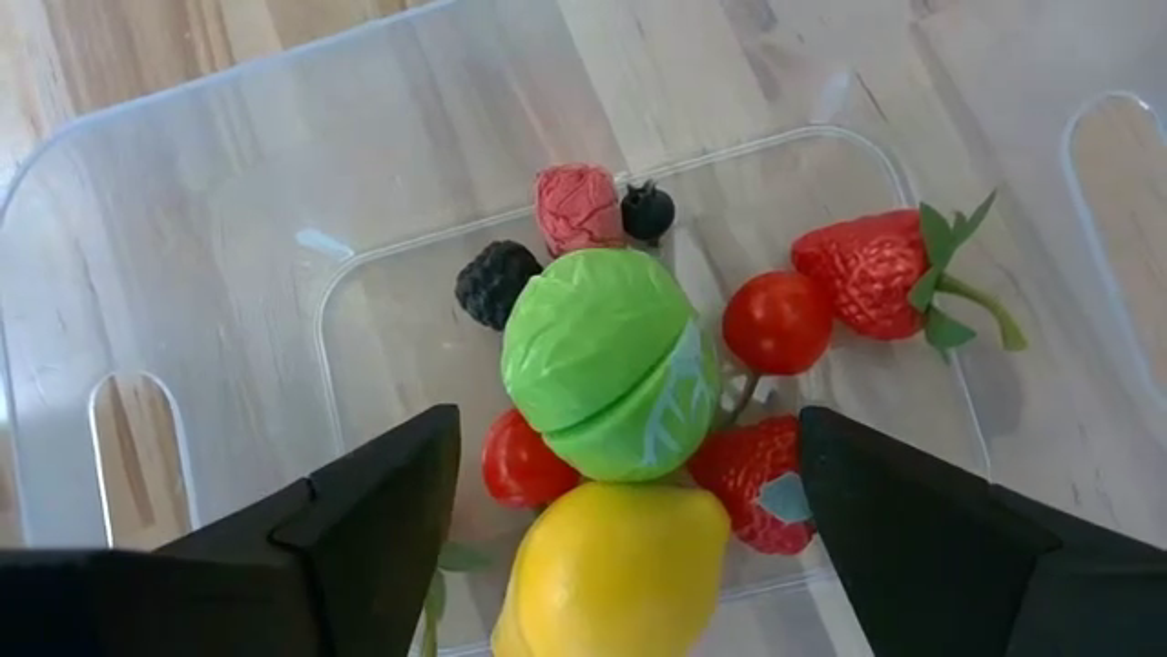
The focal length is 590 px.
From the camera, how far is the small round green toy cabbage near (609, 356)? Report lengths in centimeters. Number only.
11
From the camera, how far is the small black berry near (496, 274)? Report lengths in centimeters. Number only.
14
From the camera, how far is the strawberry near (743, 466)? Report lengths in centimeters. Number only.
13
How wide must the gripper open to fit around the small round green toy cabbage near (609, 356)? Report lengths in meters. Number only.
0.04
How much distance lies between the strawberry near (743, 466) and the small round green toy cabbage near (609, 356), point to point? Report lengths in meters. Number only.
0.04
